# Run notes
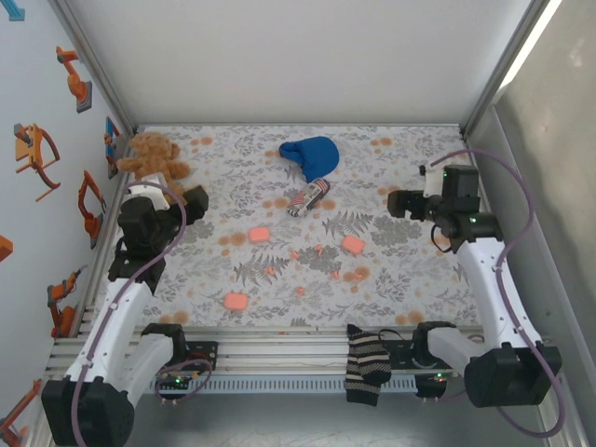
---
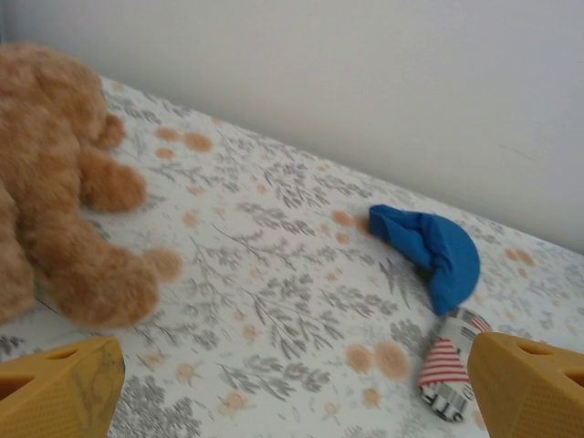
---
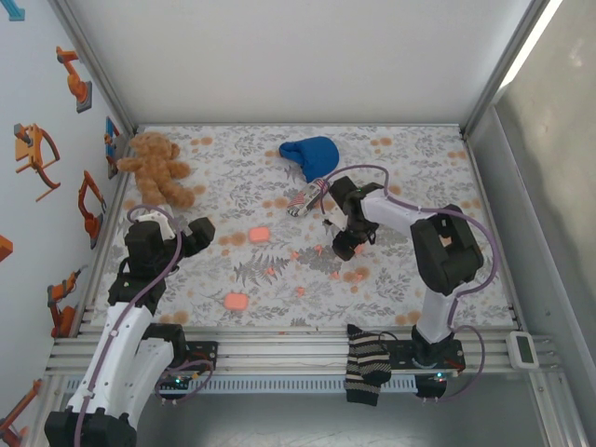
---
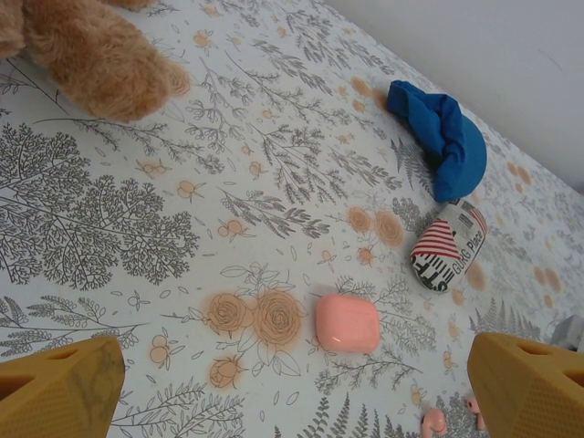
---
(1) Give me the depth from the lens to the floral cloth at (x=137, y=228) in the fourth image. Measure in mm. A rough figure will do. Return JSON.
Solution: {"value_mm": 244}
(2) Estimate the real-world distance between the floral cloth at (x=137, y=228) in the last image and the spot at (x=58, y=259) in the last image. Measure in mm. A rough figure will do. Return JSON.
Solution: {"value_mm": 50}
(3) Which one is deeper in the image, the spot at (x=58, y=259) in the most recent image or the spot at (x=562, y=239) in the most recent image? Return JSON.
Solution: {"value": "spot at (x=562, y=239) in the most recent image"}
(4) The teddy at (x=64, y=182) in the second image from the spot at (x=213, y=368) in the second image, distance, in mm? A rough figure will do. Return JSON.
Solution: {"value_mm": 200}
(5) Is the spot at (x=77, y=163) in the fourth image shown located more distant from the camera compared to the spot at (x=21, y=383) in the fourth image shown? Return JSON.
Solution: {"value": true}
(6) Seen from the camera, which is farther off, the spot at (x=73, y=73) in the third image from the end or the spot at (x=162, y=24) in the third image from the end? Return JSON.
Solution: {"value": "spot at (x=162, y=24) in the third image from the end"}
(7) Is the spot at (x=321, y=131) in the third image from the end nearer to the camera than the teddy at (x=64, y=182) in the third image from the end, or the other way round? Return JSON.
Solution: {"value": "teddy at (x=64, y=182) in the third image from the end"}
